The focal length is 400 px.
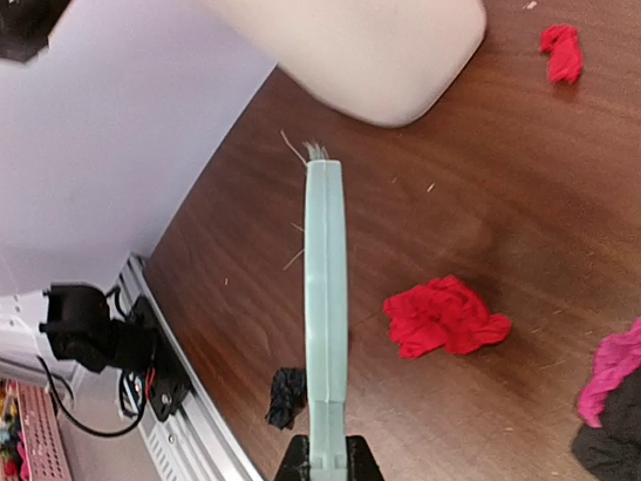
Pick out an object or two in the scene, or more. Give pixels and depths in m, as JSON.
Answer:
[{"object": "red scrap", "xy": [444, 317], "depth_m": 0.258}, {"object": "pale green brush", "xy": [327, 282], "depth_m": 0.089}, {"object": "black scrap", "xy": [288, 397], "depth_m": 0.314}, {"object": "pink scrap", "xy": [632, 357], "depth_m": 0.175}]

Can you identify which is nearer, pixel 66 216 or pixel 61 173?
pixel 61 173

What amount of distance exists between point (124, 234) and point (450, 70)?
536 mm

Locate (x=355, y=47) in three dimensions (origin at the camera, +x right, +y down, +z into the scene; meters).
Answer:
(0.026, -0.141, 0.267)

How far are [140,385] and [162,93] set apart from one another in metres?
0.413

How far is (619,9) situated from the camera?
0.256 m

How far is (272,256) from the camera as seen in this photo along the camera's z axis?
408mm

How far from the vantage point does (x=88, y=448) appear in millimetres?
511

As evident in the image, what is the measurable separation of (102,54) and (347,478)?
589 mm

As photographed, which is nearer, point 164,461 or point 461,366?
point 461,366

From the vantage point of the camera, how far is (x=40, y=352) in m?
0.349

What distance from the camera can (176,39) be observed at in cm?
51.4

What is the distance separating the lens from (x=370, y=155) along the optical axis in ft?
1.241

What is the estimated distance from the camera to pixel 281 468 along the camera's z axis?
2.96 inches

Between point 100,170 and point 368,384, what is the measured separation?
487 millimetres

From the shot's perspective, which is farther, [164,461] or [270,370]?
[164,461]

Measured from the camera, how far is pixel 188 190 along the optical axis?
62.0cm

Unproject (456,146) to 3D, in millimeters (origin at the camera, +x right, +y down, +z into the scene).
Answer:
(116, -81, 321)
